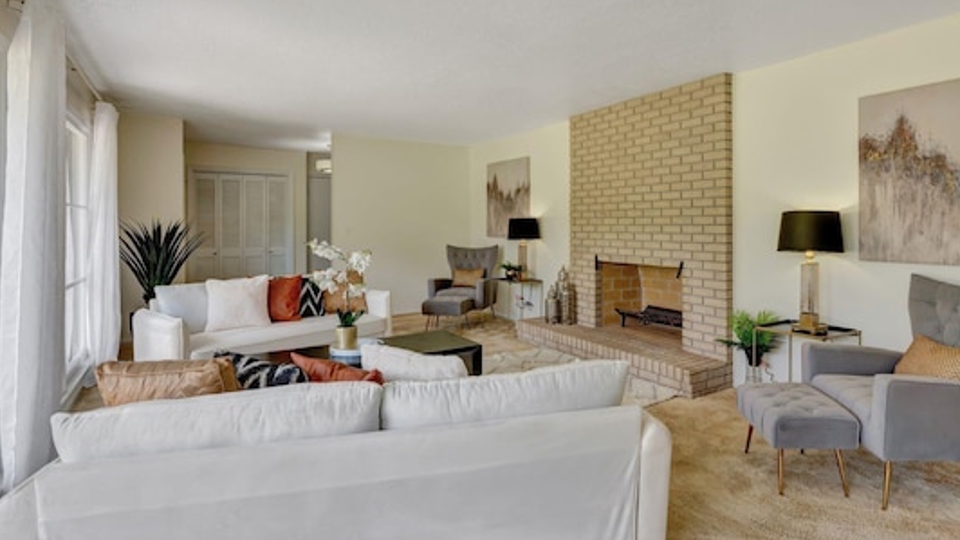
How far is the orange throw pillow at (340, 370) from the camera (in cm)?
198.0
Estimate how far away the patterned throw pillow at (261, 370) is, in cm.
195.4
